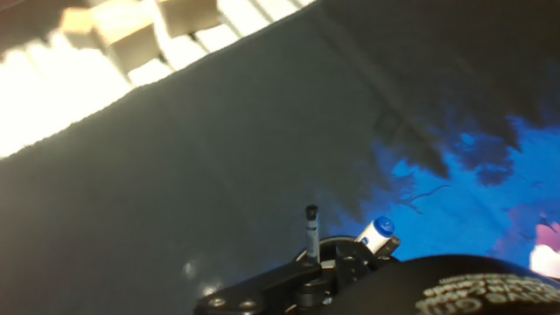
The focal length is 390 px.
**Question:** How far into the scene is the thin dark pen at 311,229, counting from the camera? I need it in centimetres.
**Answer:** Approximately 25.5 cm.

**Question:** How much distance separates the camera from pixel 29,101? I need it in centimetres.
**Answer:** Looks like 39.9 cm.

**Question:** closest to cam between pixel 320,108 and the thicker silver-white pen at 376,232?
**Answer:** The thicker silver-white pen at 376,232 is nearer the lens.

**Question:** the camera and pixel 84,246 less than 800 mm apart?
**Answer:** yes

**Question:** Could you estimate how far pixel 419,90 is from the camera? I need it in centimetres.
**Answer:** It's about 46.5 cm away.

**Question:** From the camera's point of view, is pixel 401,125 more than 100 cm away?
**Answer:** no

